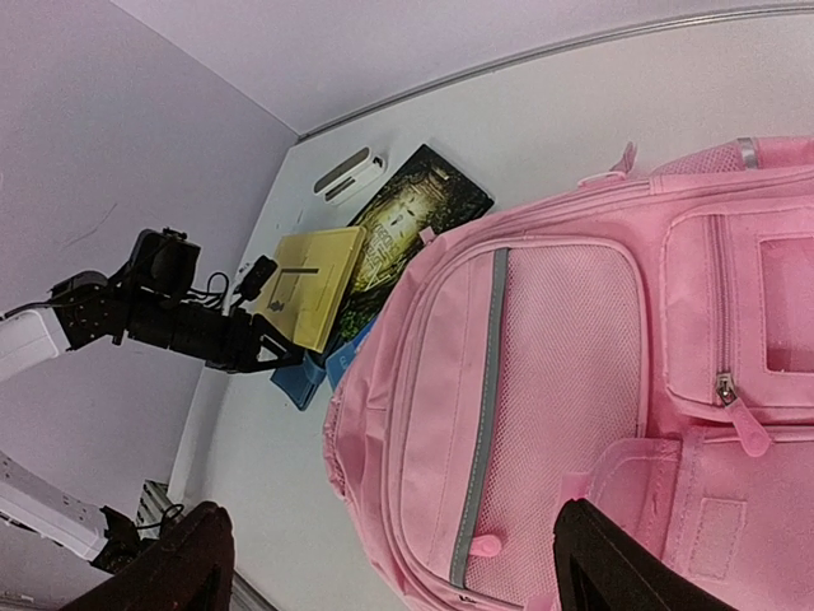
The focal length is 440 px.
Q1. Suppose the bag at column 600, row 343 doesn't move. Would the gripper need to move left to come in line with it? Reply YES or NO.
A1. NO.

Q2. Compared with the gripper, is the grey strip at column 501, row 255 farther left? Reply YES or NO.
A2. NO.

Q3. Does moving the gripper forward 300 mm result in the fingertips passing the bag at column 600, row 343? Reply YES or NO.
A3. YES.

